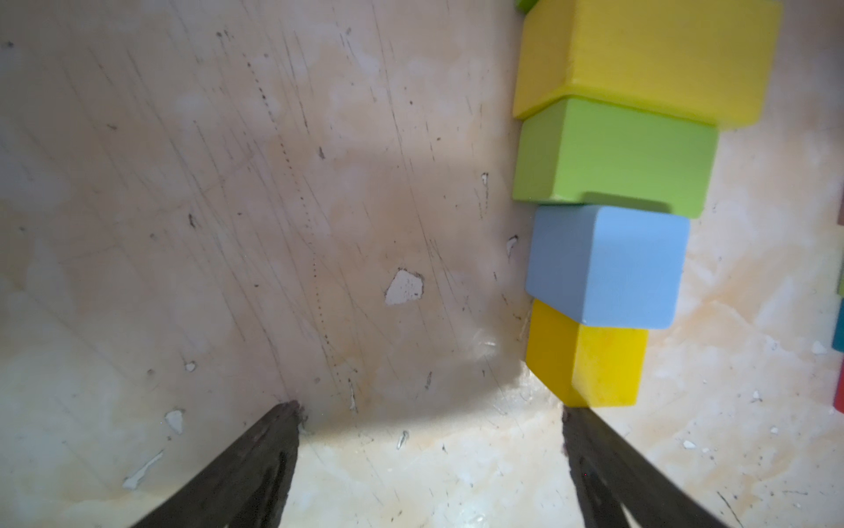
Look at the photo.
[request] How far left or right of the fingertips is the yellow cube at x=588, y=361?
A. right: 47 millimeters
B. left: 47 millimeters
[reply] A. right: 47 millimeters
